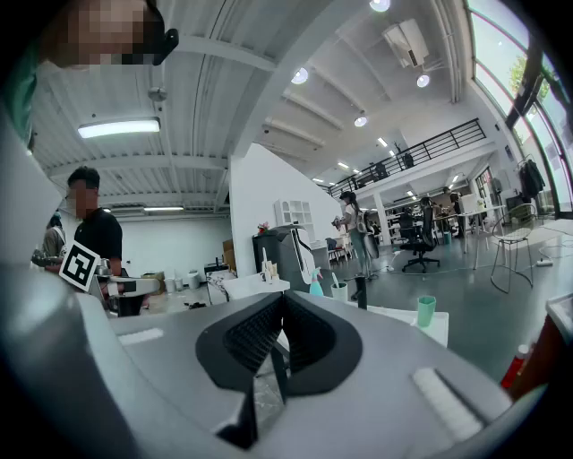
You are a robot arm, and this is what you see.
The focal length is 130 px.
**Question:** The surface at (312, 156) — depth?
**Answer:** 735.2cm.

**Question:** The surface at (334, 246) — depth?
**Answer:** 361.5cm.

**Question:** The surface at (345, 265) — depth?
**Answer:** 307.8cm.

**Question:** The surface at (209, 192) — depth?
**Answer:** 349.2cm.

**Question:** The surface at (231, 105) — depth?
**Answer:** 128.1cm.

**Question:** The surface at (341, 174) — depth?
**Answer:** 812.0cm.

